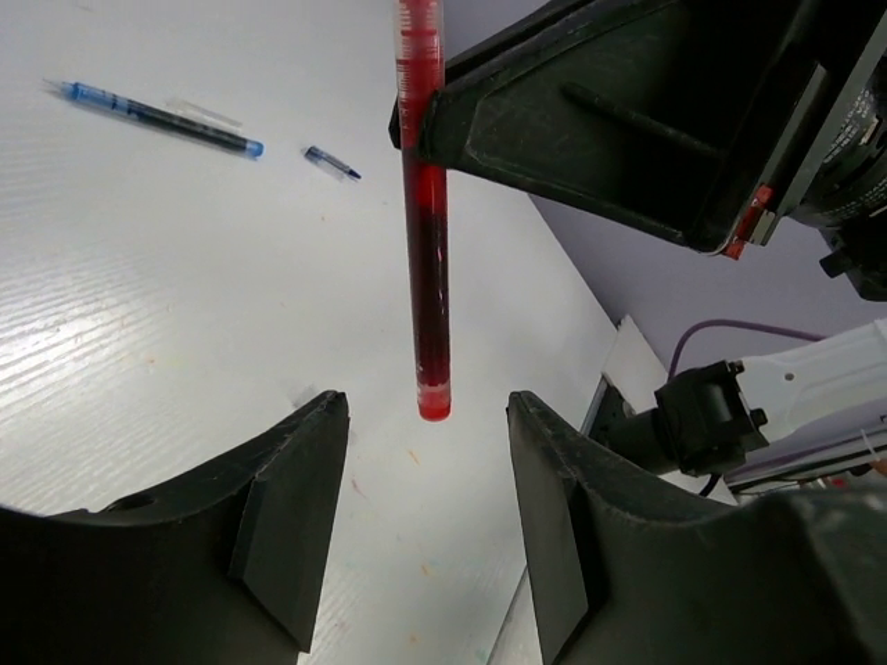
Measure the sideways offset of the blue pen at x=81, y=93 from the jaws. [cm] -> left by 18.7 cm
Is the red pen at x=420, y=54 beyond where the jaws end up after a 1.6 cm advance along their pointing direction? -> yes
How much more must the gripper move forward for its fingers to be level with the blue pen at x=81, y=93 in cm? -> 19.9 cm
